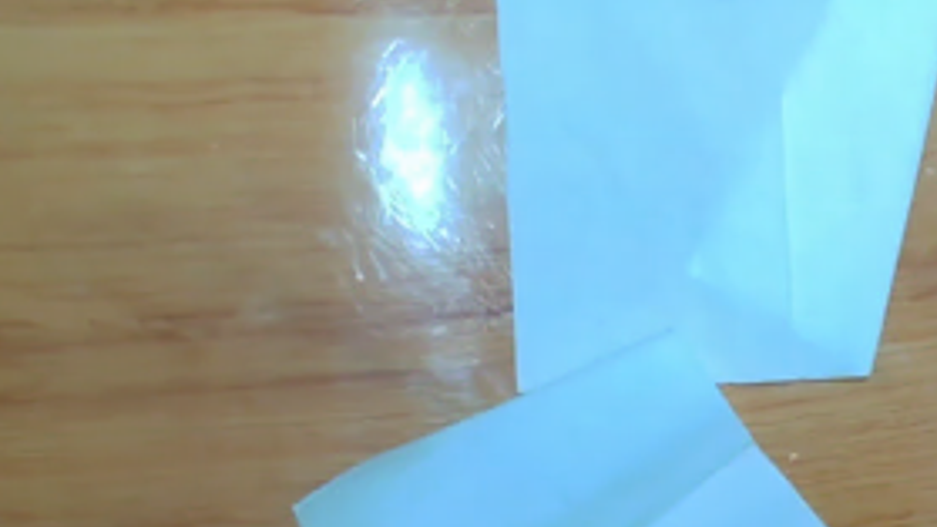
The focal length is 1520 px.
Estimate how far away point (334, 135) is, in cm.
42.5
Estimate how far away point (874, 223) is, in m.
0.424
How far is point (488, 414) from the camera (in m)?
0.425
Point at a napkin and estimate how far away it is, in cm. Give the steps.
Location: (723, 85)
Edges: (509, 163), (921, 139)
Apparent size = √((921 − 509)² + (163 − 139)²) = 413 px
Real size ≈ 11.5 cm
Depth = focal length × real size / apparent size = 1520 × 11.5 / 413 = 42.3 cm
